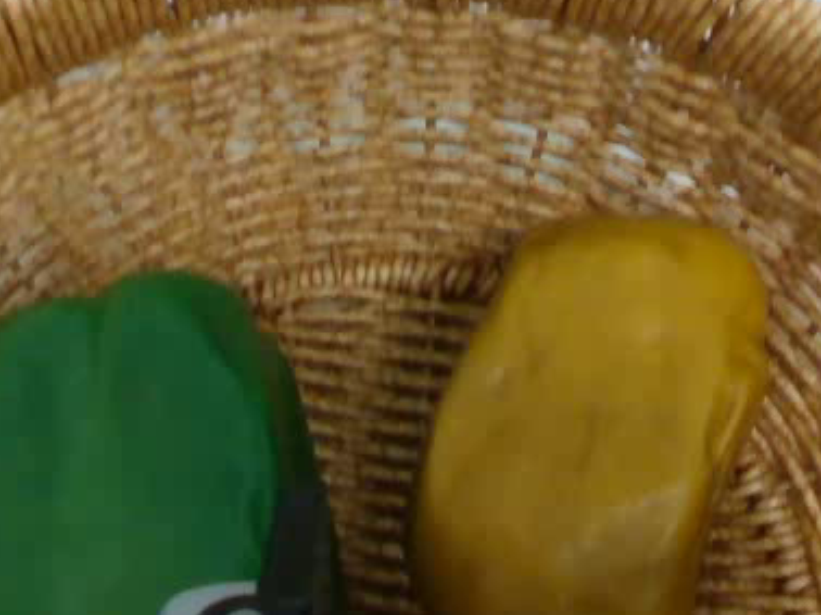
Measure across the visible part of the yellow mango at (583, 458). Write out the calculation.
Actual span ≈ 4.9 cm
Opposite edges: (438, 414), (716, 500)
Span in pixels = √((716 - 438)² + (500 - 414)²) = 291 px
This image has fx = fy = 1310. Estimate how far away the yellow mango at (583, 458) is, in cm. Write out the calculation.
Distance = focal length · actual span / span in pixels = 1310 · 4.9 / 291 = 22.1 cm
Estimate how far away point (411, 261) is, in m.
0.276
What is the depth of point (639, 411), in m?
0.219
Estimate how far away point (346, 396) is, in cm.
27.1
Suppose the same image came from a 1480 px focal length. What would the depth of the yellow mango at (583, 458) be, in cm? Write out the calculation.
Distance = focal length · actual span / span in pixels = 1480 · 4.9 / 291 = 24.9 cm
